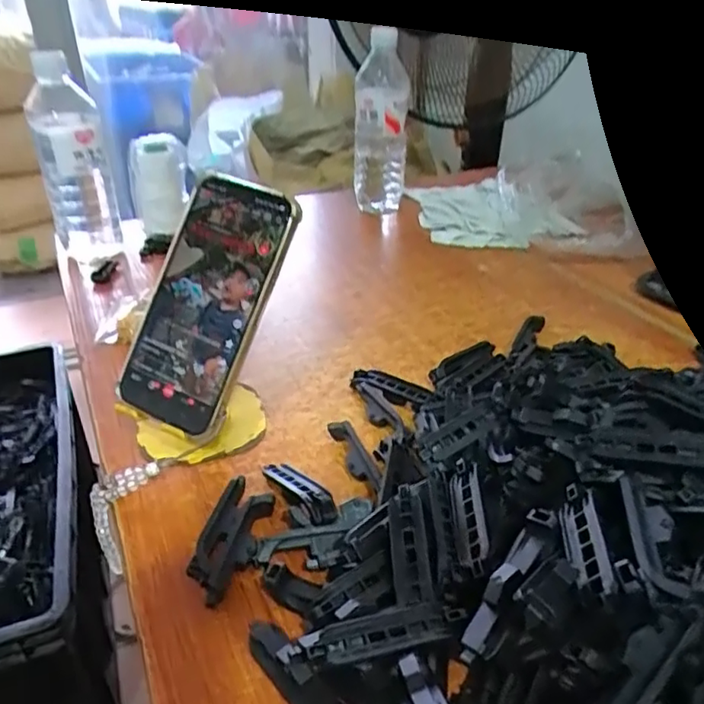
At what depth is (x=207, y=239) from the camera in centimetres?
40.4

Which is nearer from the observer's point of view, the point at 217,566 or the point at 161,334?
the point at 217,566

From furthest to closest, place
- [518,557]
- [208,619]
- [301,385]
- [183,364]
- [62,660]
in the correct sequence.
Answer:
[62,660] > [301,385] > [183,364] > [208,619] > [518,557]

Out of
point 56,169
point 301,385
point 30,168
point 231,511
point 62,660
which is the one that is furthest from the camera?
point 30,168

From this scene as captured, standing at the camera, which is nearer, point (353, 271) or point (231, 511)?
point (231, 511)

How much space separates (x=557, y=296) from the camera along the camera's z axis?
2.094 ft

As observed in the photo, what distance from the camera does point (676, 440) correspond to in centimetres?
29.5

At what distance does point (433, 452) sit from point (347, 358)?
6.61 inches

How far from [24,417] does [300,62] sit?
146.0cm

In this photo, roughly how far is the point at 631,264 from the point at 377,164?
1.158 ft

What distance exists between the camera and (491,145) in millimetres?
1094

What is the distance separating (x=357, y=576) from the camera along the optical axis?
308 millimetres

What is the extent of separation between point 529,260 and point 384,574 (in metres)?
0.501

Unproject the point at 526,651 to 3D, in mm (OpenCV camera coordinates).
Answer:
(75, 128, 255)

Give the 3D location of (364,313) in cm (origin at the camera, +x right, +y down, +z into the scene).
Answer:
(1.3, -3.9, 60.2)

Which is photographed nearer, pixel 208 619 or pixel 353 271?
pixel 208 619

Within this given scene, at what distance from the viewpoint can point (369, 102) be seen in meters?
0.783

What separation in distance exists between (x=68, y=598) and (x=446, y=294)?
1.745 ft

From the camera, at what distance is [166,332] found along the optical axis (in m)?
0.402

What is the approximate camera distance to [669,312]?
0.617 meters

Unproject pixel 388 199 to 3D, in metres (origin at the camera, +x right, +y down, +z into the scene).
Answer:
(0.051, -0.217, 0.846)

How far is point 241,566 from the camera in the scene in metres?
0.336

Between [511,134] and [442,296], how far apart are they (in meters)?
0.532
